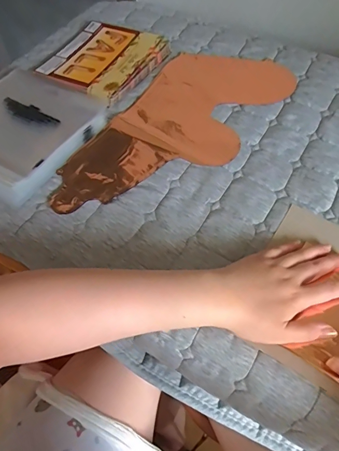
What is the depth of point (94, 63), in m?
0.654
